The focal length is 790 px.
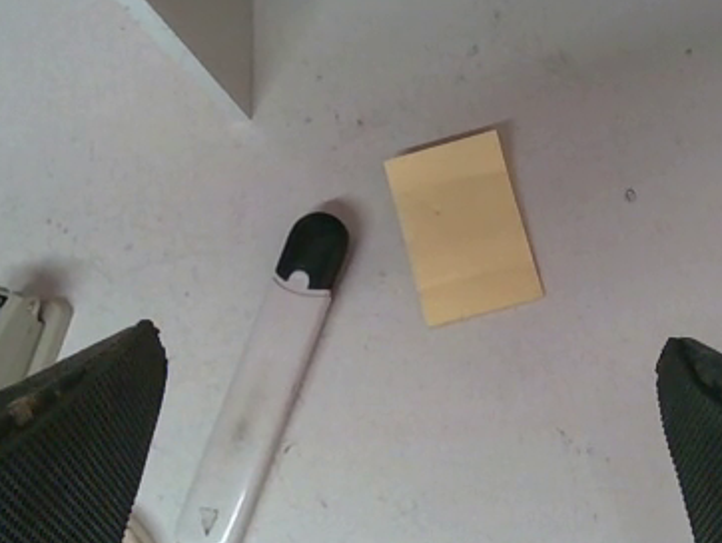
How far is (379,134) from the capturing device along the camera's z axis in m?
0.365

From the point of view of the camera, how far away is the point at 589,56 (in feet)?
1.144

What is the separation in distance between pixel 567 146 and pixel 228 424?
188mm

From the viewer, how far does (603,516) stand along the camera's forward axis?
30.1cm

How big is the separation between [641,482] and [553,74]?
0.180 meters

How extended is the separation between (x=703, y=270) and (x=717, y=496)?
8.50 inches

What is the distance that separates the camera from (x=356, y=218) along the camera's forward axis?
0.358 meters

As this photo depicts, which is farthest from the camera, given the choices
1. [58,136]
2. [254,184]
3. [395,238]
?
[58,136]

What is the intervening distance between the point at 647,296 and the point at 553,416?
62 millimetres

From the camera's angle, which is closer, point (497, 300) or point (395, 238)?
point (497, 300)

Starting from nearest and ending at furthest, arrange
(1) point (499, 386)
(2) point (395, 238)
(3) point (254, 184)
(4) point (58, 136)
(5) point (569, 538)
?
(5) point (569, 538) → (1) point (499, 386) → (2) point (395, 238) → (3) point (254, 184) → (4) point (58, 136)

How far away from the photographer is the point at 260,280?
14.26 inches

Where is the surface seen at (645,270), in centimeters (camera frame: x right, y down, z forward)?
(11.8, 0.0, 31.9)

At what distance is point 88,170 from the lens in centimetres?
40.1

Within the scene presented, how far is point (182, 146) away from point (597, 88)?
0.199m

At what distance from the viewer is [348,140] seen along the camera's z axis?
1.209 feet

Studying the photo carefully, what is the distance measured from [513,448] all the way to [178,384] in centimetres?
15.1

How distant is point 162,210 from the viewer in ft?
1.261

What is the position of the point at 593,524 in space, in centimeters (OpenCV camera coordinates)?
(9.0, 9.8, 30.1)

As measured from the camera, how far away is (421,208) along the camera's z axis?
0.343 metres

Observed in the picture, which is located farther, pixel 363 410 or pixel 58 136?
pixel 58 136

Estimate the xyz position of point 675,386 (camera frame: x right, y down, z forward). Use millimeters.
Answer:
(57, 21, 138)
